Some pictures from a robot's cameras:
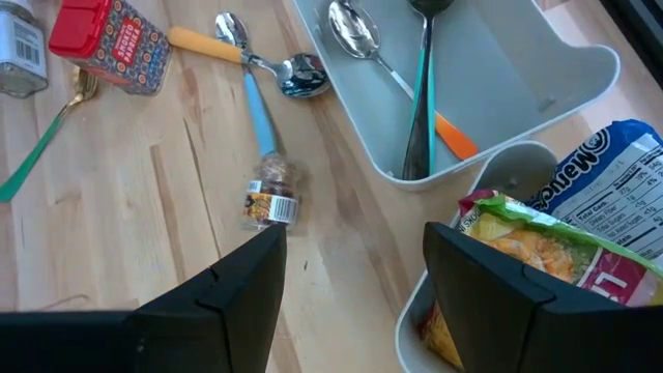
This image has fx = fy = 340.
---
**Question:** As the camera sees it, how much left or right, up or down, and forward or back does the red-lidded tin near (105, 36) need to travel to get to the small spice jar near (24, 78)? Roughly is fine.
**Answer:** left by 143 mm, down by 8 mm, forward by 84 mm

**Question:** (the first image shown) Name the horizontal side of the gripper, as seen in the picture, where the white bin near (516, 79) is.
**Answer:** right

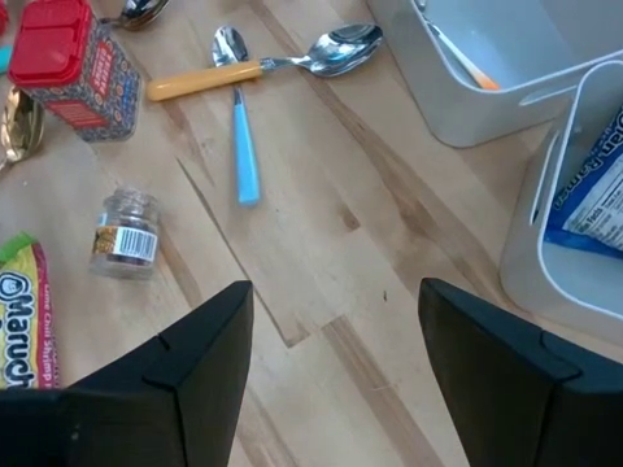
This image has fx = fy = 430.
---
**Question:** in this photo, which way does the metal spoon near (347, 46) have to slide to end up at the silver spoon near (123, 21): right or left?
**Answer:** left

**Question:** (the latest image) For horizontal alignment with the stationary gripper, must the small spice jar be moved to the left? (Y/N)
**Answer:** N

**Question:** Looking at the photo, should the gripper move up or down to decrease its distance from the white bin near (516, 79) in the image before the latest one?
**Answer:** up

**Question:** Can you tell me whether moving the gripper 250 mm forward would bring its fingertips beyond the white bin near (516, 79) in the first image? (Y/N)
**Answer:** Y

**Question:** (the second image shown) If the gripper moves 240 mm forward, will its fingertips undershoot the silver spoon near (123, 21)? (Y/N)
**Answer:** Y

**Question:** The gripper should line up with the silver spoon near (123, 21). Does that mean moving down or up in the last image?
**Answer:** up

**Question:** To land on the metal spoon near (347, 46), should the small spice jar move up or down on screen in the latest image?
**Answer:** up

